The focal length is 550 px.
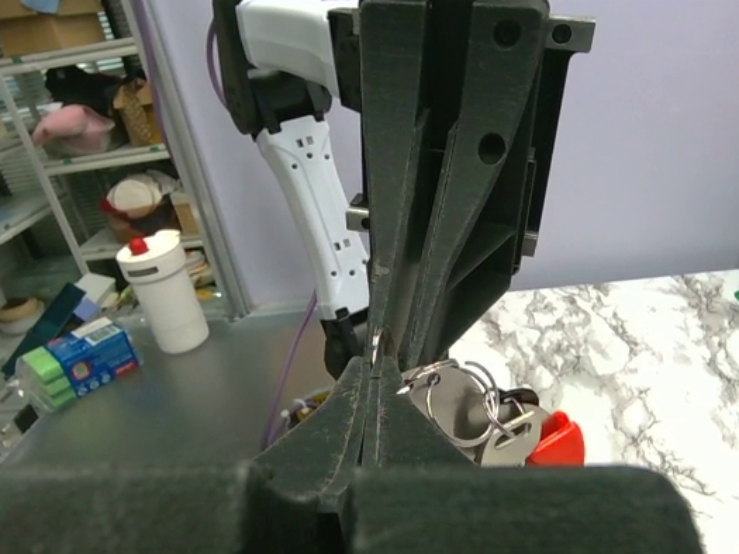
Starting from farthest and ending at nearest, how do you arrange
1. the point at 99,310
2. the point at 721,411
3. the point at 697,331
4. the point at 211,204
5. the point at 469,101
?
1. the point at 99,310
2. the point at 211,204
3. the point at 697,331
4. the point at 721,411
5. the point at 469,101

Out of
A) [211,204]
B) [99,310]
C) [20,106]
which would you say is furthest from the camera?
[20,106]

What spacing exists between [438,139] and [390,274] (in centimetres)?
5.5

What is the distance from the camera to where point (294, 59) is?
16.57 inches

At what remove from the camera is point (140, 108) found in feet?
7.365

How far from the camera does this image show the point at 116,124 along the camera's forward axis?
2.321 m

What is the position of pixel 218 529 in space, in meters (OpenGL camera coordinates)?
(-0.009, -0.015, -0.033)

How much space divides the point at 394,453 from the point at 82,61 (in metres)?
2.565

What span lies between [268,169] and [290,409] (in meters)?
0.351

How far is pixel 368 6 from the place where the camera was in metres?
0.168

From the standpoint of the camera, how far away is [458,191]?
6.57 inches

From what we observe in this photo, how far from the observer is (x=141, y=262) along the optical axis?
75.5 cm

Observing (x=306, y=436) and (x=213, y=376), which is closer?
(x=306, y=436)

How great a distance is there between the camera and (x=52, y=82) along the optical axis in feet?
7.527

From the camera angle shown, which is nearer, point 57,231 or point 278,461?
point 278,461

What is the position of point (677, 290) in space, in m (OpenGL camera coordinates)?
(0.435, -0.019, -0.754)

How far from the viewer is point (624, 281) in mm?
798

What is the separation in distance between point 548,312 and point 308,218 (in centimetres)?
39.6

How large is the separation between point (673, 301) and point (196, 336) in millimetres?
684

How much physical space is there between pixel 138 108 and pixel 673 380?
2212mm

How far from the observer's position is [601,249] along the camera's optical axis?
0.820m

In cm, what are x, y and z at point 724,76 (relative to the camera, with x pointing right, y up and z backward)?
(45.6, 25.8, -69.1)

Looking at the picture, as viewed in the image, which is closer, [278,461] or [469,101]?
[278,461]
